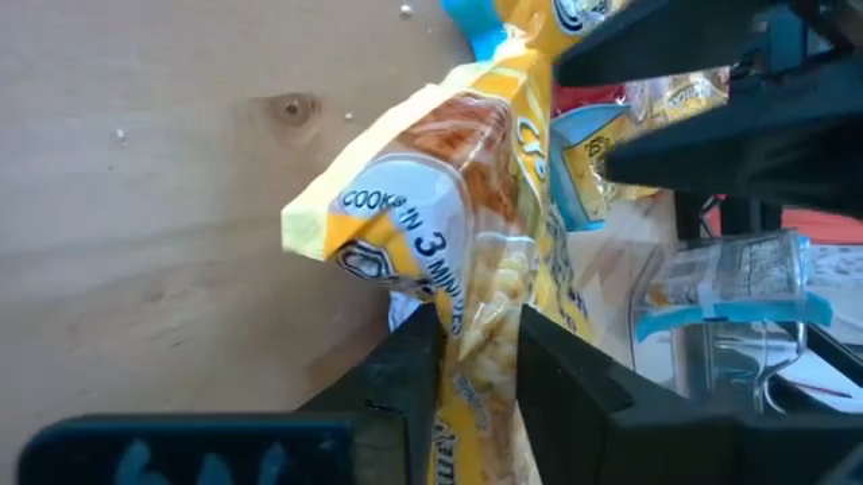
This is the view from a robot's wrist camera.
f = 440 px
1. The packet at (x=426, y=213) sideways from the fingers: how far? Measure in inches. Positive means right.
-0.4
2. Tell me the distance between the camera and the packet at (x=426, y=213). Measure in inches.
2.9
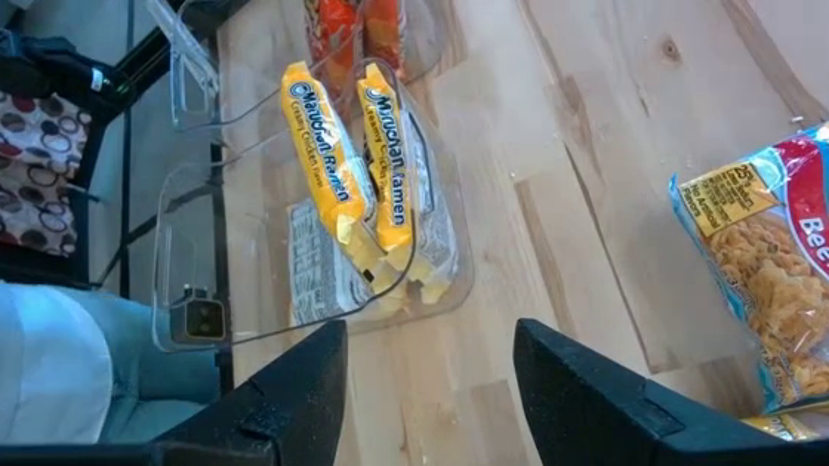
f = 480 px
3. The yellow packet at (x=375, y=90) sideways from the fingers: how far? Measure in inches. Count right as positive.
-1.0
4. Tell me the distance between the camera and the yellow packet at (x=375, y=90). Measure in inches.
12.2
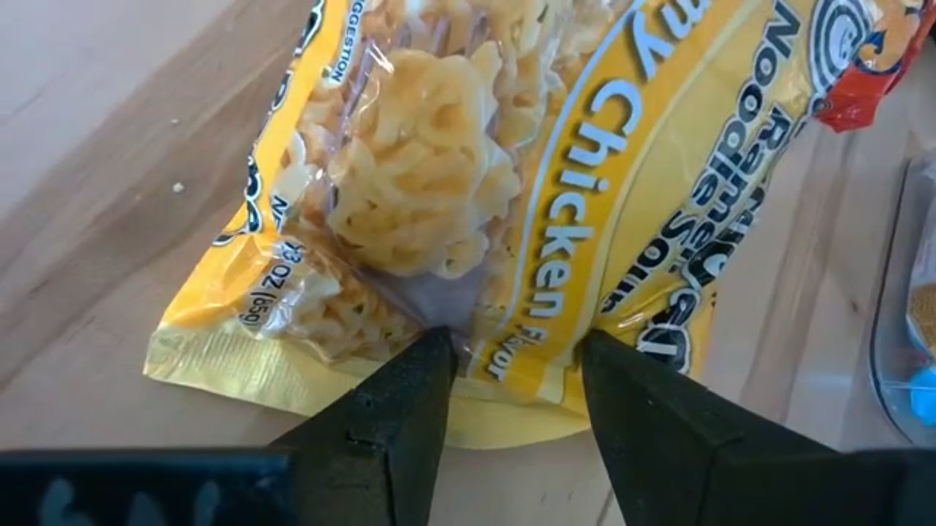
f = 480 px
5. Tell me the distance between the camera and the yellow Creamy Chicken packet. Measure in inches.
3.1
